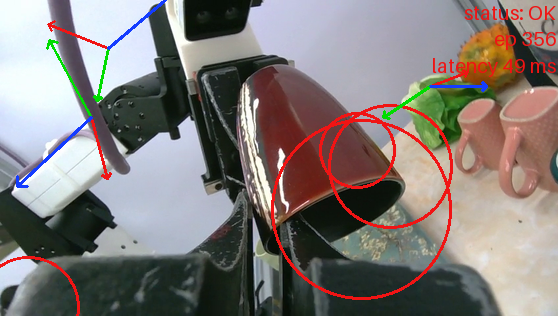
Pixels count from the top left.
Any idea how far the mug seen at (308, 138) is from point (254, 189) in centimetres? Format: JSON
{"result_cm": 3.1}
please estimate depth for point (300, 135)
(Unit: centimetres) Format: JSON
{"result_cm": 11.8}
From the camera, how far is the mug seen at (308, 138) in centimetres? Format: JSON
{"result_cm": 11.7}
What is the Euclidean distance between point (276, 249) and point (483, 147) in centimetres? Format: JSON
{"result_cm": 38.9}
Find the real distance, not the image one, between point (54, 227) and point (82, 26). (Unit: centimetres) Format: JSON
{"result_cm": 42.8}
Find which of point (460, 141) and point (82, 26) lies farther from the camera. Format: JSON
{"result": "point (82, 26)"}
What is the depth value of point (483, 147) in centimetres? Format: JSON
{"result_cm": 38.0}
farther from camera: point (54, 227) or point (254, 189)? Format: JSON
{"result": "point (54, 227)"}
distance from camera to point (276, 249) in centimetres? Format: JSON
{"result_cm": 11.2}
